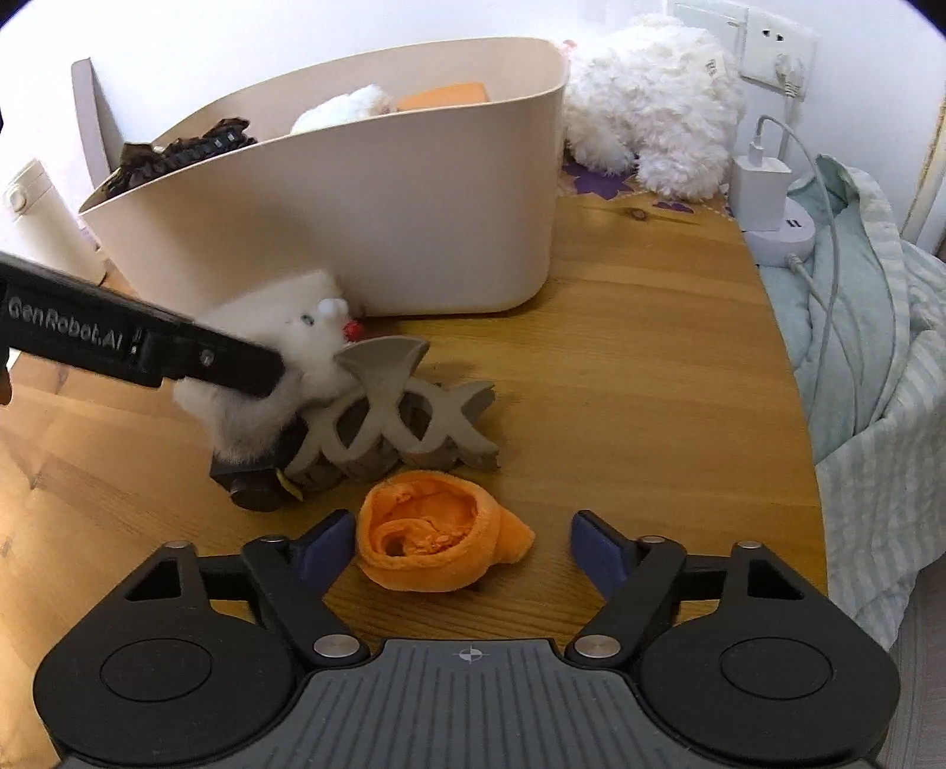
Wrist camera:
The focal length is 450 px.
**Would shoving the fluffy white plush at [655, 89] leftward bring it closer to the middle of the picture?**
Yes

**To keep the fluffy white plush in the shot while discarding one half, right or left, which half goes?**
Left

